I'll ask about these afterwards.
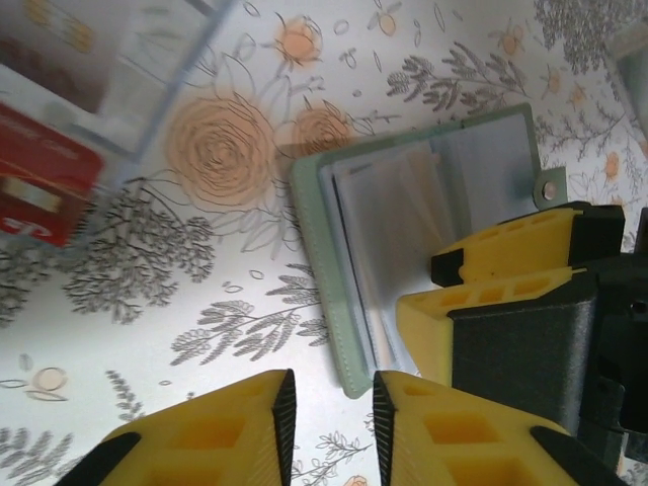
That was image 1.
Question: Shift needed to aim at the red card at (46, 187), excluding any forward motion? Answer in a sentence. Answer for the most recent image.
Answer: To center the red card at (46, 187) on the tool axis, the gripper moves 6.6 cm to the left and 4.4 cm up.

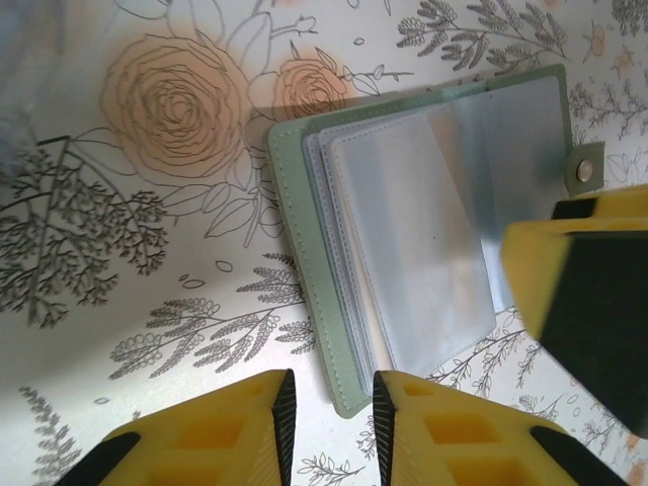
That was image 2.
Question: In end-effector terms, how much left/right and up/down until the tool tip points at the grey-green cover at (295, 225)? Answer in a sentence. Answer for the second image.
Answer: The sideways and vertical offset from the gripper's axis to the grey-green cover at (295, 225) is 1.2 cm to the left and 2.3 cm up.

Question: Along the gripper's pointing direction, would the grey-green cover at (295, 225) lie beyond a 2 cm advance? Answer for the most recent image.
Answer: yep

